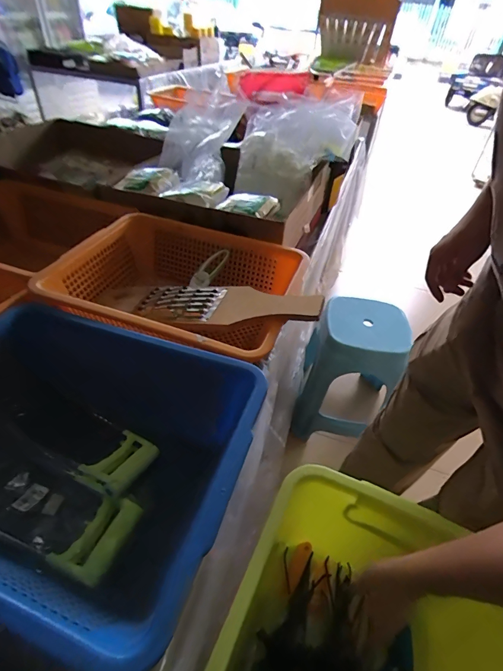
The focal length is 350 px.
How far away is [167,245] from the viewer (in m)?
0.691

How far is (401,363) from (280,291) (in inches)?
24.33

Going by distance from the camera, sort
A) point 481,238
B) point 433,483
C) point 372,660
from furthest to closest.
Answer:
point 433,483 > point 372,660 > point 481,238

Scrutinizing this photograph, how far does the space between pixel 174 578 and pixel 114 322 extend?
30.5 cm

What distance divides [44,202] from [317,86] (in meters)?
2.168

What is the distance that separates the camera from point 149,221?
0.685m

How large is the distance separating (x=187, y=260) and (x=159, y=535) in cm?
48.3

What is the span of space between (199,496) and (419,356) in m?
0.481

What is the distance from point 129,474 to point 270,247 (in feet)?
1.422

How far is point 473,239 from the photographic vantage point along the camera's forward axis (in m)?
0.543

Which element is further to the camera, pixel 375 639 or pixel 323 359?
pixel 323 359

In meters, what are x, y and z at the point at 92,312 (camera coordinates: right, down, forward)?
(-0.210, -0.031, 0.464)

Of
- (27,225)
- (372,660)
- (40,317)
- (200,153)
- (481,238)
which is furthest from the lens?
(200,153)

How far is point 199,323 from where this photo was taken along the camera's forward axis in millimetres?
499

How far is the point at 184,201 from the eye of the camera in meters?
0.706

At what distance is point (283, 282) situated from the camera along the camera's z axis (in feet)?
2.112

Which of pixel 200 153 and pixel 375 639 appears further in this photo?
pixel 200 153

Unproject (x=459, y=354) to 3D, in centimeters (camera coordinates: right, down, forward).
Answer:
(33.4, 3.1, 56.1)

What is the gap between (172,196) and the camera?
2.398 feet

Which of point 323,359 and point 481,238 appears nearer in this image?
point 481,238

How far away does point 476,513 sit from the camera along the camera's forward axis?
55.3 cm

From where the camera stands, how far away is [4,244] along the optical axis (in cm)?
78.3

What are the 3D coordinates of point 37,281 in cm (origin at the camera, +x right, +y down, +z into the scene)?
(-31.2, -7.9, 51.1)
